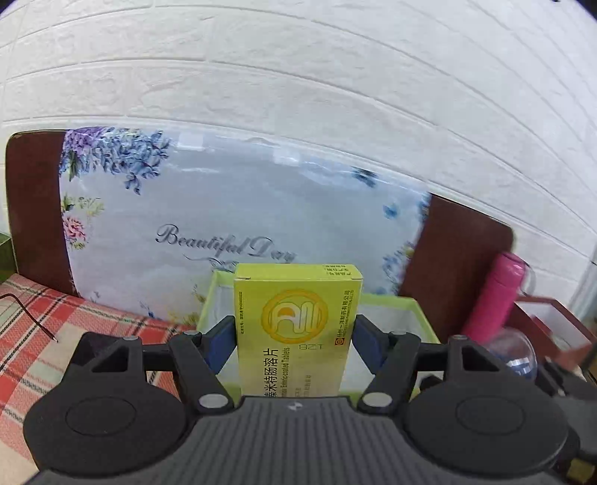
Between pixel (370, 155) and pixel (288, 360), which is further from where the shot was taken? -> pixel (370, 155)
Pixel (169, 309) — depth (centimeters)? -> 36.3cm
If I'm looking through this camera, how far away is pixel (109, 330) (centimeters)? -> 30.9cm
Camera-to-pixel (239, 30) range (centimeters)? -> 23.9cm
Tell me the distance from the viewpoint to pixel (190, 117). (Unit: centimeters) -> 28.0cm
